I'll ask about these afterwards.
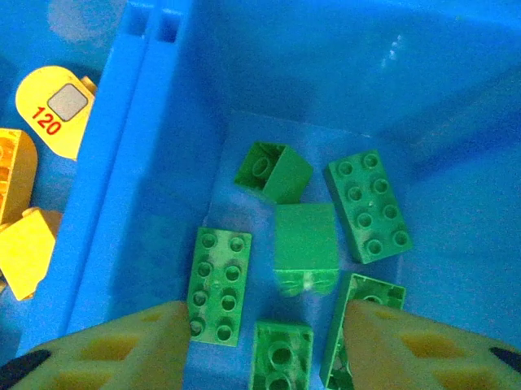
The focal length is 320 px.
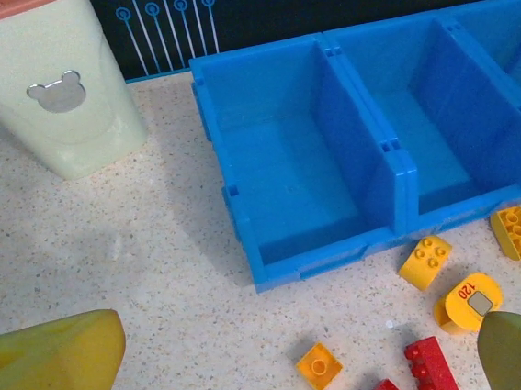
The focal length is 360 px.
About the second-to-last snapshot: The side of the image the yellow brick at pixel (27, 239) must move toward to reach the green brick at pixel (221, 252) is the right.
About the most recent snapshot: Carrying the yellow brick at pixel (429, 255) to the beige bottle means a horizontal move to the left in the frame.
